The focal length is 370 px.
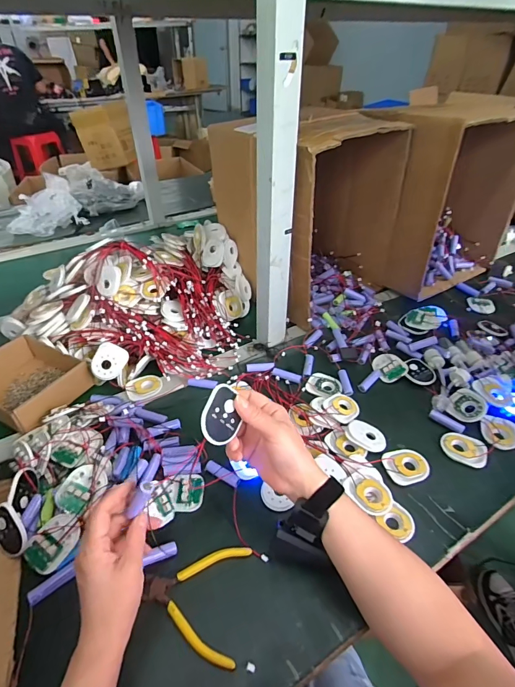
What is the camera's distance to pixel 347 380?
62.2 centimetres

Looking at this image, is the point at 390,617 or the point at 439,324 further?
the point at 439,324

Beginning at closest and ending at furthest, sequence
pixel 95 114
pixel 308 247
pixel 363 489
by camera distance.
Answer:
pixel 363 489, pixel 308 247, pixel 95 114

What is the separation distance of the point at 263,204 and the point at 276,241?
0.057 meters

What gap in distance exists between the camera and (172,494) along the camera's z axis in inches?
18.66

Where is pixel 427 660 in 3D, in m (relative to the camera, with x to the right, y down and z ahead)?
(0.150, 0.280, 0.327)

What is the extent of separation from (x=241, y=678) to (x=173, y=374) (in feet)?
1.318

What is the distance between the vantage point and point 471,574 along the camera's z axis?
3.341ft

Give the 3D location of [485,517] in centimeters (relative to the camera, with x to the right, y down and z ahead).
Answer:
(28.0, 21.4, 45.4)

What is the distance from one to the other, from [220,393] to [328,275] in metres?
0.510

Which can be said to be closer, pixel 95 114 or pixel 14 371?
pixel 14 371

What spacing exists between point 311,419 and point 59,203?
1039 mm

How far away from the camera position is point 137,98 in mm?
946

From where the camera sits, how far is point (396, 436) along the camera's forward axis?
54.7 cm

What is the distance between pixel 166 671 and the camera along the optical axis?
35.1 centimetres

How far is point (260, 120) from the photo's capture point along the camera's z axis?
47.5cm

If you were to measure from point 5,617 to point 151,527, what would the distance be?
0.553 ft

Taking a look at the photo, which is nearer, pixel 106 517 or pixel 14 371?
pixel 106 517

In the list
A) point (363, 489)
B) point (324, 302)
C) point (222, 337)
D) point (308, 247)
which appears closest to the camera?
point (363, 489)

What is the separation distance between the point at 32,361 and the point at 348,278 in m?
0.651

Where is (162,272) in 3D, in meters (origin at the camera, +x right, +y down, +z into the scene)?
(-0.176, -0.132, 0.683)

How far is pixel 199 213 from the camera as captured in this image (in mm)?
1185

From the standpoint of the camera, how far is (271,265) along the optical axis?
1.908 ft
